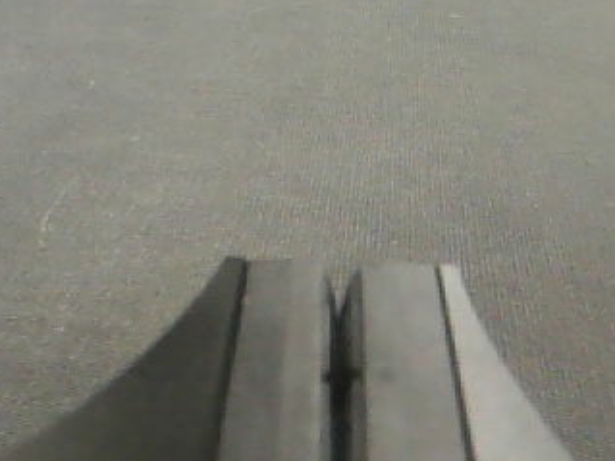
- How far off is the spot at pixel [590, 99] from whoever took this picture? Measure in centimetres. Answer in a sentence.
- The camera is separated from the spot at pixel [590, 99] by 58 cm.
- Need depth of the spot at pixel [596, 257] from the camera. Measure in centimetres. Answer in a sentence.
- From the lens, the spot at pixel [596, 257] is about 41 cm away.
- I need the actual distance from the spot at pixel [159, 417] to the spot at pixel [253, 413], not the on-screen one. Measure in centimetres. Answer in a sentence.
- The direct distance between the spot at pixel [159, 417] and the spot at pixel [253, 413] works out to 1 cm.
